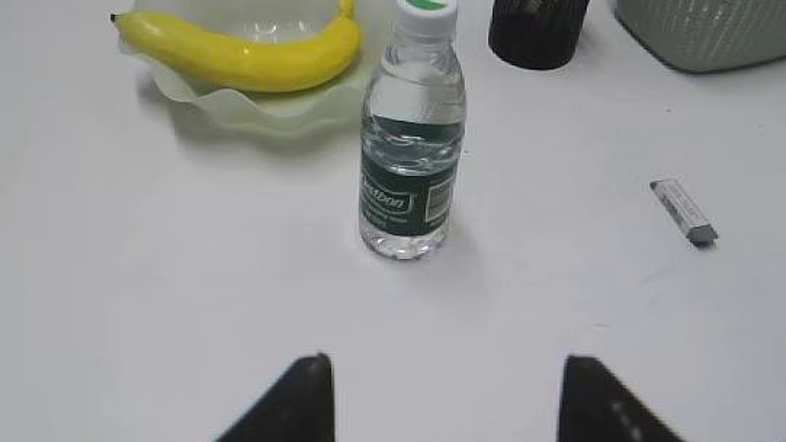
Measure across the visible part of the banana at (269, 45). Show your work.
Real size ≈ 15.6 cm
Endpoints: (154, 57), (361, 37)
Size in pixels = √((361 − 154)² + (57 − 37)²) = 208 px
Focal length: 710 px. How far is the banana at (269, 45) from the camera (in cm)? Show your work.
Distance = focal length × real size / size in pixels = 710 × 15.6 / 208 = 53.2 cm
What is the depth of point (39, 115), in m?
0.52
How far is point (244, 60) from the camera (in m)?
0.52
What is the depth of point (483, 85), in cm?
59.0
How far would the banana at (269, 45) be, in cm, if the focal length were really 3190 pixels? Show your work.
Distance = focal length × real size / size in pixels = 3190 × 15.6 / 208 = 239.2 cm
